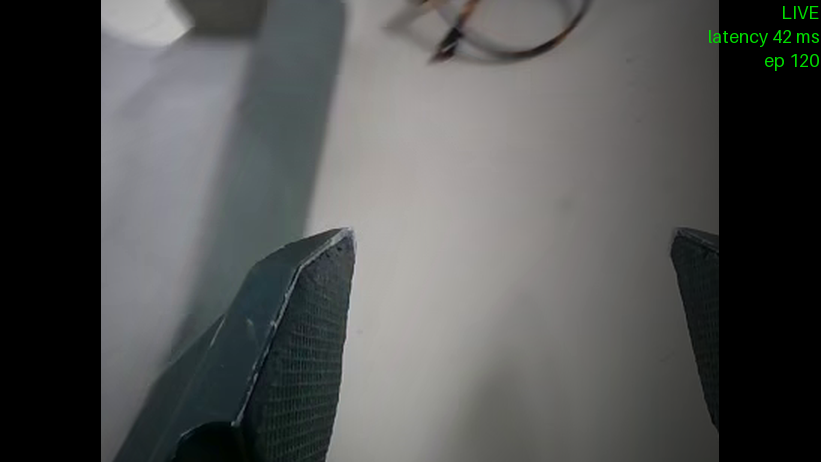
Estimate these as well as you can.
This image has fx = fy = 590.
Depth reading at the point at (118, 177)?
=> around 19.3 centimeters
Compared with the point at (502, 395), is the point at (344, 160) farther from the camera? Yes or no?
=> yes
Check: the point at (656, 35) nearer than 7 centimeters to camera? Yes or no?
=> no
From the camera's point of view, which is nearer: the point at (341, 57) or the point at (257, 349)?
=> the point at (257, 349)
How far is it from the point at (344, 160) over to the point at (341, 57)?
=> around 4.1 centimeters
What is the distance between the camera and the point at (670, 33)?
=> around 17.1 centimeters
